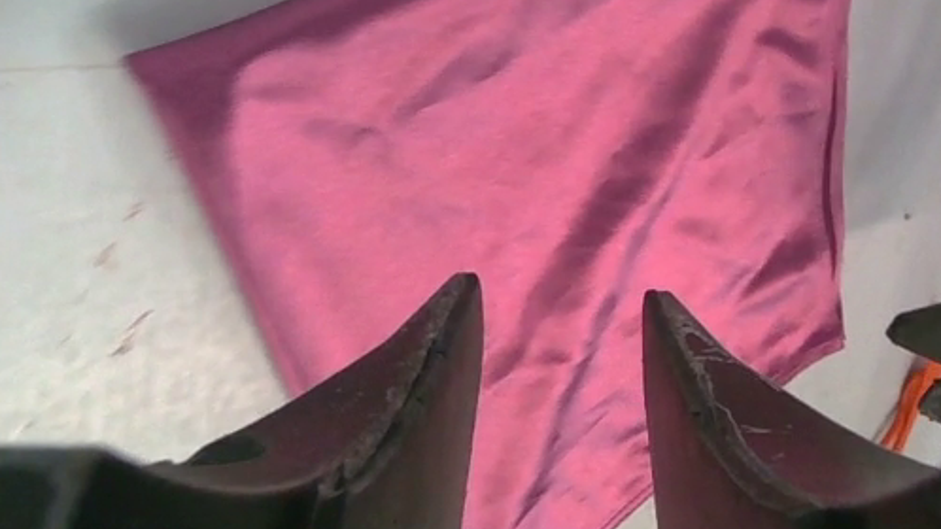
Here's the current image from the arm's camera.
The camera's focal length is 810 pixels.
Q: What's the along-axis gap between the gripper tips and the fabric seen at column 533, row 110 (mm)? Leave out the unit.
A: 90
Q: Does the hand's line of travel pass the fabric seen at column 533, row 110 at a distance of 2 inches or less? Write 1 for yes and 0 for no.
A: 1
